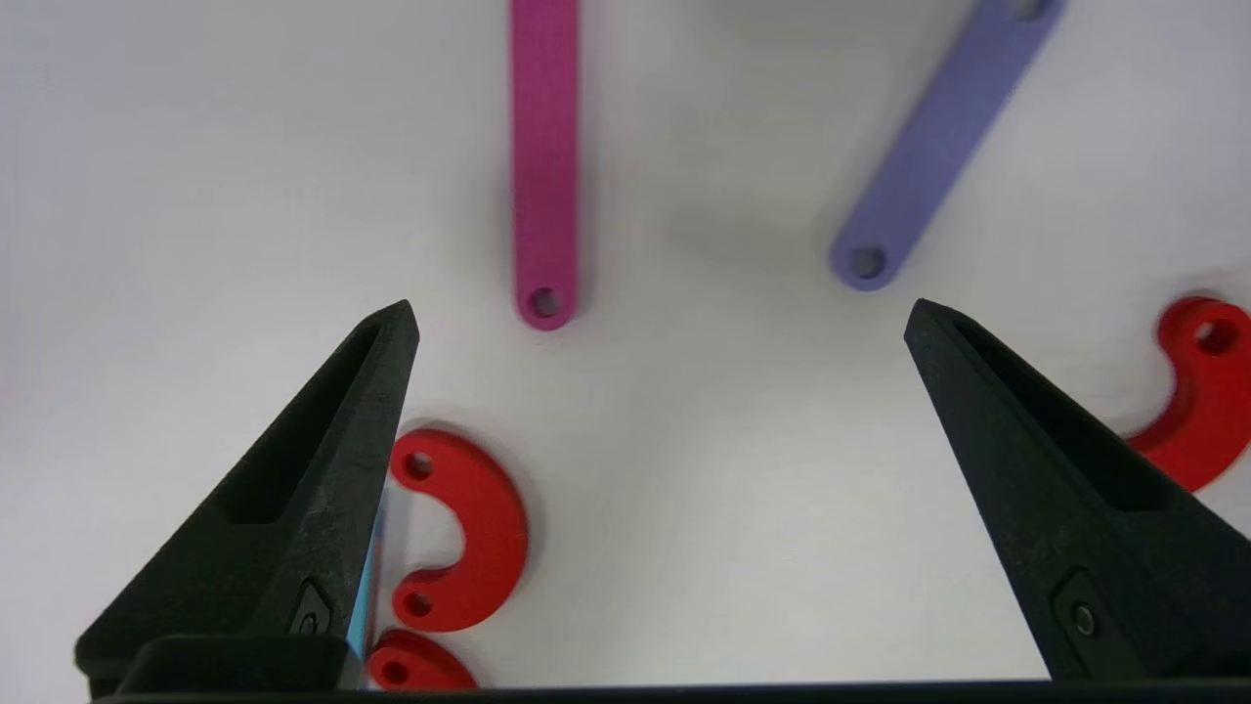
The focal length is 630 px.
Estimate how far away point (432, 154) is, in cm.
18.5
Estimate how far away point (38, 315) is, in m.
0.210
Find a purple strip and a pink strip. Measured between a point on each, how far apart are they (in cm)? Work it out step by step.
Purple strip: at (944, 137), depth ≈ 16.3 cm
Pink strip: at (545, 165), depth ≈ 17.5 cm
Gap in the image plane ≈ 10.5 cm
Depth gap = 17.5 - 16.3 = 1.2 cm
Distance = sqrt(gap in the image plane^2 + depth gap^2) = sqrt(10.5^2 + 1.2^2) = 10.6 cm
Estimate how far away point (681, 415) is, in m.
0.193
